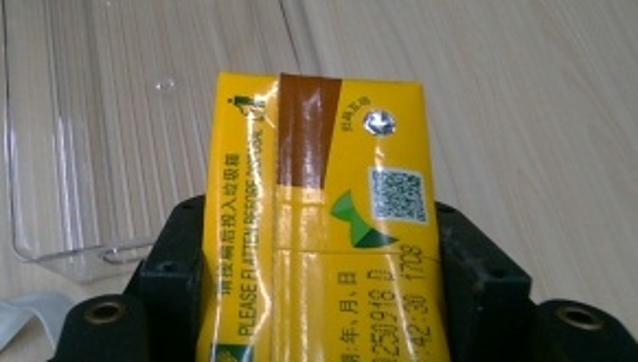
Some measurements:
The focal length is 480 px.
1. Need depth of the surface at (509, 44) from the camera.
about 39.3 centimeters
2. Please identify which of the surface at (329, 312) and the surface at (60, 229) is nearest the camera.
the surface at (329, 312)
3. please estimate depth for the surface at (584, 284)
about 33.2 centimeters
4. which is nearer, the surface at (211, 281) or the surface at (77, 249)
the surface at (211, 281)
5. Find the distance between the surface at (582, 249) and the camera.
about 34.1 centimeters
